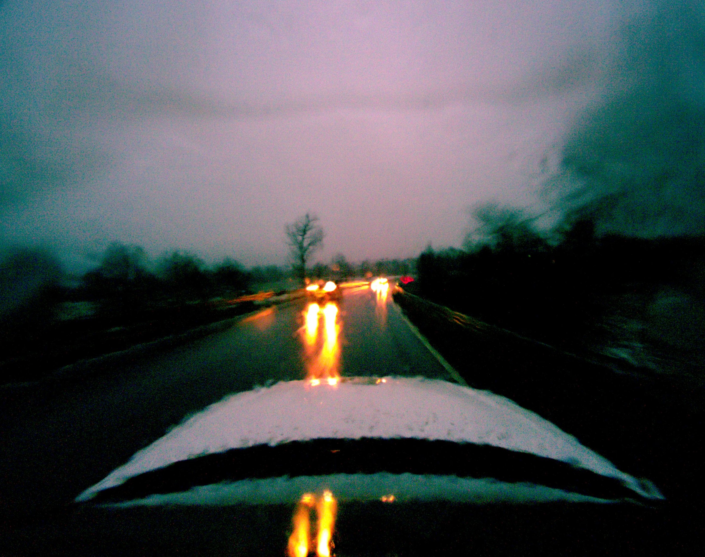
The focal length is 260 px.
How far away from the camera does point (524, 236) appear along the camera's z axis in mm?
10761

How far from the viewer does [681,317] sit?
18.1 feet

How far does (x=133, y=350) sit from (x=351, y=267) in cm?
5806

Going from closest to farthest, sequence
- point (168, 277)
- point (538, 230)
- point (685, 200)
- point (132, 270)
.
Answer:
1. point (685, 200)
2. point (538, 230)
3. point (168, 277)
4. point (132, 270)

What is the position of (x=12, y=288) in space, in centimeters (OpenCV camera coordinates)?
(-3814, 132, 2914)

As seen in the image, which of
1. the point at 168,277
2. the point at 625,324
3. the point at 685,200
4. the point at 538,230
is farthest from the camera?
the point at 168,277

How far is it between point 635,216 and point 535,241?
17.2 ft

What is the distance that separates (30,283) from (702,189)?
52.0 metres

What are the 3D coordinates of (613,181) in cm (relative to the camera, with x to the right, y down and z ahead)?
(538, -198, 554)

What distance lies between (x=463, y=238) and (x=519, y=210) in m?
2.72

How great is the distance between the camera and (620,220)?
213 inches

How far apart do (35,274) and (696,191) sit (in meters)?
51.9

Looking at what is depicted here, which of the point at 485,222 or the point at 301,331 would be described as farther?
the point at 485,222

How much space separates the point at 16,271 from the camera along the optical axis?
2983 cm

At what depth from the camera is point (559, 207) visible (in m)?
7.29

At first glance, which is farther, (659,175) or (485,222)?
(485,222)

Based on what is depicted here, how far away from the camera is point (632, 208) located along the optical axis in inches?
205

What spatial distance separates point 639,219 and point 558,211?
2.53 m

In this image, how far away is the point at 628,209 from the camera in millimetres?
5249

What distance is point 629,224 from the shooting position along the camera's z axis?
17.1 feet

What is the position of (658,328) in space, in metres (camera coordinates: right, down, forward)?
(6.48, 1.10, 5.68)

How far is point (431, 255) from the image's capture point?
125 feet
